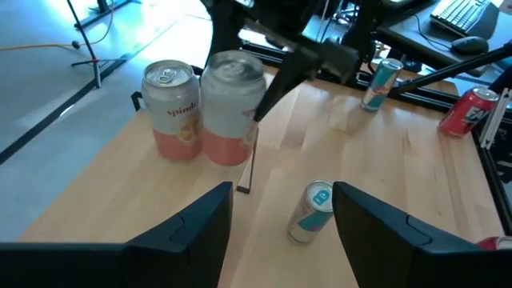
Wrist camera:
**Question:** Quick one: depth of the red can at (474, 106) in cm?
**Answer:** 59.5 cm

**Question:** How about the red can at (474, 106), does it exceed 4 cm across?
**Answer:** Yes

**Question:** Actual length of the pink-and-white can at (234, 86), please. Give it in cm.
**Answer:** 13.5 cm

